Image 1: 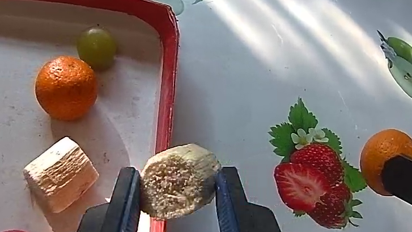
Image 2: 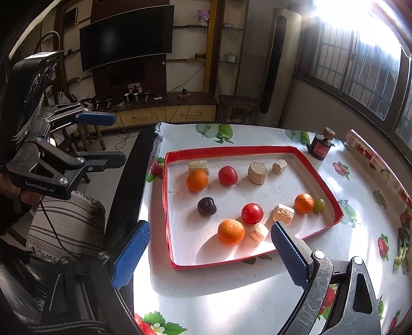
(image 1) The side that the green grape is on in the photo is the left.
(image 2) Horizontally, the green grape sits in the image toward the right.
